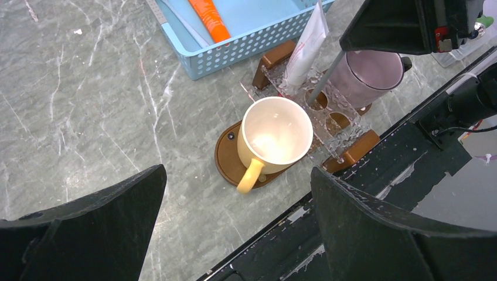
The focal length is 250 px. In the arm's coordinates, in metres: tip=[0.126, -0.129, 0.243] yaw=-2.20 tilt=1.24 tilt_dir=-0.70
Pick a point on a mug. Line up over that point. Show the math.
Mug: at (276, 134)
Going straight down, the gripper lands at: (212, 208)
Error right in the image: about 0.080 m
Error up in the image: about 0.096 m
Image right, in the arm's axes = (cos(yaw), sin(yaw)) = (cos(-2.20), sin(-2.20)) = (-0.589, -0.808)
Image up, in the arm's axes = (-sin(yaw), cos(yaw)) = (0.808, -0.589)
Move = error right * image right + error up * image up = 0.080 * (-0.589, -0.808) + 0.096 * (0.808, -0.589) = (0.030, -0.121) m
Goal = tip + move = (0.126, -0.129) + (0.030, -0.121) = (0.156, -0.250) m
Length of the move = sqrt(0.030^2 + (-0.121)^2) = 0.125 m
Lined up already (within 0.02 m)? 0.125 >= 0.02, so no
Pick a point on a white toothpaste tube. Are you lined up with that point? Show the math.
White toothpaste tube: at (315, 33)
Going straight down, the gripper lands at: (212, 208)
Error right in the image: about 0.091 m
Error up in the image: about 0.173 m
Image right, in the arm's axes = (cos(yaw), sin(yaw)) = (cos(-2.20), sin(-2.20)) = (-0.589, -0.808)
Image up, in the arm's axes = (-sin(yaw), cos(yaw)) = (0.808, -0.589)
Move = error right * image right + error up * image up = 0.091 * (-0.589, -0.808) + 0.173 * (0.808, -0.589) = (0.086, -0.175) m
Goal = tip + move = (0.126, -0.129) + (0.086, -0.175) = (0.212, -0.304) m
Length of the move = sqrt(0.086^2 + (-0.175)^2) = 0.195 m
Lined up (within 0.02 m)? 0.195 >= 0.02, so no
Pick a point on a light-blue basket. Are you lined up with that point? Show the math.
Light-blue basket: at (247, 20)
Going straight down, the gripper lands at: (212, 208)
Error right in the image: about 0.046 m
Error up in the image: about 0.348 m
Image right, in the arm's axes = (cos(yaw), sin(yaw)) = (cos(-2.20), sin(-2.20)) = (-0.589, -0.808)
Image up, in the arm's axes = (-sin(yaw), cos(yaw)) = (0.808, -0.589)
Move = error right * image right + error up * image up = 0.046 * (-0.589, -0.808) + 0.348 * (0.808, -0.589) = (0.254, -0.242) m
Goal = tip + move = (0.126, -0.129) + (0.254, -0.242) = (0.380, -0.371) m
Length of the move = sqrt(0.254^2 + (-0.242)^2) = 0.351 m
Lined up (within 0.02 m)? 0.351 >= 0.02, so no
